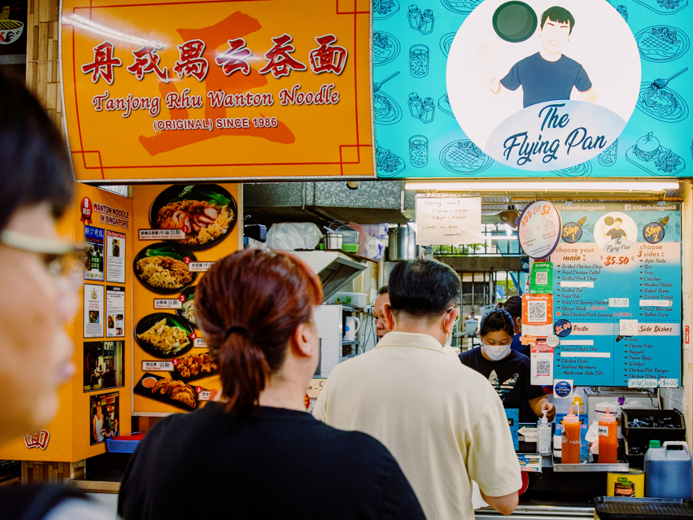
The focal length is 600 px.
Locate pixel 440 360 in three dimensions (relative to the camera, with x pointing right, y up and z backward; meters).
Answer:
(0.36, -0.39, -2.27)

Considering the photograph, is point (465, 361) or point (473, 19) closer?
point (473, 19)

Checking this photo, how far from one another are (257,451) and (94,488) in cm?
302

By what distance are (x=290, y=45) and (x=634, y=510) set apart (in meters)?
3.23

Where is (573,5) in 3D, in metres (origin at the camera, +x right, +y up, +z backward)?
(1.25, 1.40, -3.31)

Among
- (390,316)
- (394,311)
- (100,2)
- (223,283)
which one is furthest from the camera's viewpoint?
(100,2)

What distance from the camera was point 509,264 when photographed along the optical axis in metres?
11.3

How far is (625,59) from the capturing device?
10.7 feet

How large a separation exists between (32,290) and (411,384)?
179 centimetres

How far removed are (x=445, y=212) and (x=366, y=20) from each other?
150cm

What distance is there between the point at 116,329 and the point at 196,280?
0.61 meters

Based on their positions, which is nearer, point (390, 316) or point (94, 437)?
point (390, 316)

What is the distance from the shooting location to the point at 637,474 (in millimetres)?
3515

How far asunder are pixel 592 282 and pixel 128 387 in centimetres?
421

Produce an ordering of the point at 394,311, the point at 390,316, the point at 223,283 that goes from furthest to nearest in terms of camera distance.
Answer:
the point at 390,316, the point at 394,311, the point at 223,283

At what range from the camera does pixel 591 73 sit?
130 inches

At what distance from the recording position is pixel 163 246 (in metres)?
4.15

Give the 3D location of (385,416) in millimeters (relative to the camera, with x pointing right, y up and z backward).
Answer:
(147, -579, -2175)

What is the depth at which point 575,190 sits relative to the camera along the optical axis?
553cm

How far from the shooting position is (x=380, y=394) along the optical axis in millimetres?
2203

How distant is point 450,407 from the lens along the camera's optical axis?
214cm

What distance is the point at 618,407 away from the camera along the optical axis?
16.3ft

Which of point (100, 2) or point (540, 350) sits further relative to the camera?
point (540, 350)
